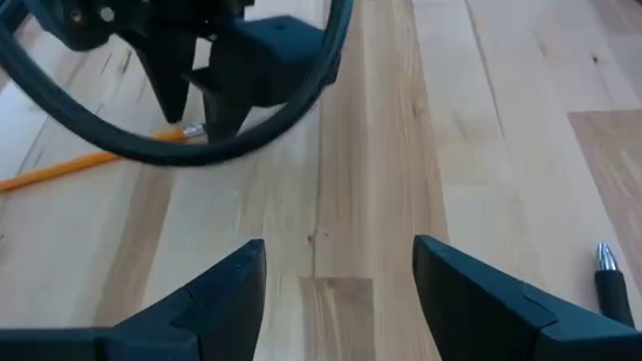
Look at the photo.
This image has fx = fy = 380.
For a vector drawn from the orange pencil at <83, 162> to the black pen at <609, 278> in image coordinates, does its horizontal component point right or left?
Right.
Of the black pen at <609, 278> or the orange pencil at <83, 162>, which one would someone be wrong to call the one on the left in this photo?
The black pen.
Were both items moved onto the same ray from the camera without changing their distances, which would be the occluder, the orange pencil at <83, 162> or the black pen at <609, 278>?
The black pen.
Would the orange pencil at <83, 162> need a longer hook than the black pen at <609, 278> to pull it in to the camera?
Yes.
